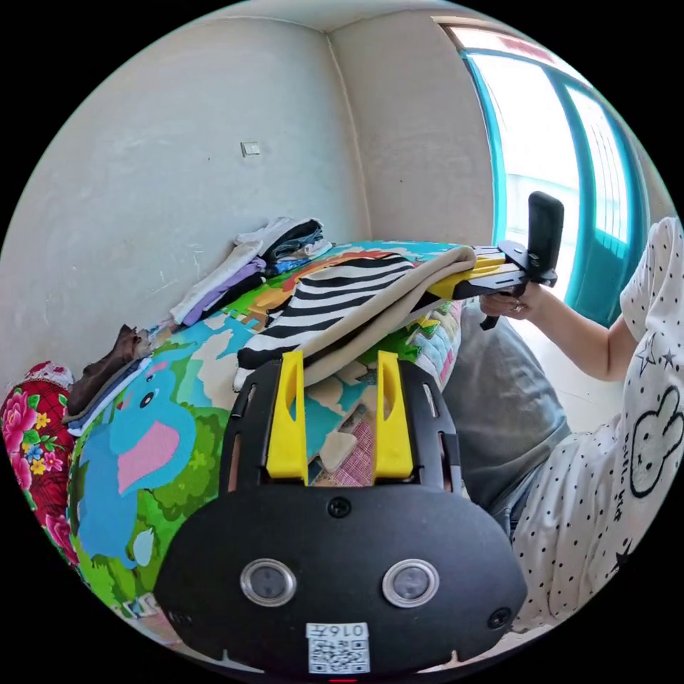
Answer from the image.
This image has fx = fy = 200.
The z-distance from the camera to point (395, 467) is 6.1 centimeters.
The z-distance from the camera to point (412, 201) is 156.0 centimeters.
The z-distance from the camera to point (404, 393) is 8.8 centimeters.
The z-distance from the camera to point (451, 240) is 158.9 centimeters.
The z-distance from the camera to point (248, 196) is 96.5 centimeters.
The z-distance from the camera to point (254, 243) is 85.0 centimeters.
